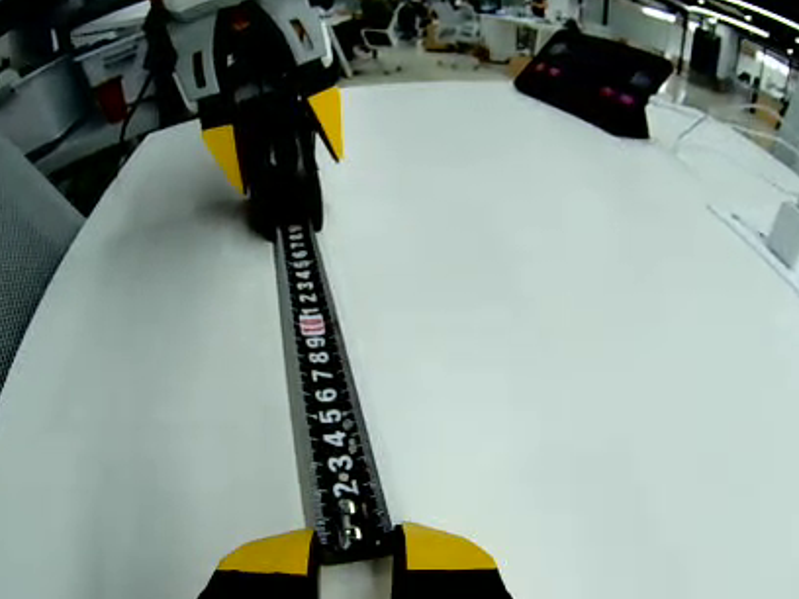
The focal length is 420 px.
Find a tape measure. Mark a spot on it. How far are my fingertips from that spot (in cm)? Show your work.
Where the fingertips would meet: pixel (369, 513), depth ≈ 12.5 cm
Tape measure: pixel (345, 502), depth ≈ 12.4 cm
Forward = object depth - fingertip depth = 12.4 - 12.5 = -0.1 cm
Right of the fingertips ≈ -0.8 cm
Down from the fingertips ≈ -0.5 cm
Straight-line distance = √(forward² + right² + down²) = √((-0.1)² + (-0.8)² + (-0.5)²) = 0.9 cm
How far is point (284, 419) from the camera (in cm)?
16.4
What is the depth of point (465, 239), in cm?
24.2
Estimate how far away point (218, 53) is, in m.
0.209
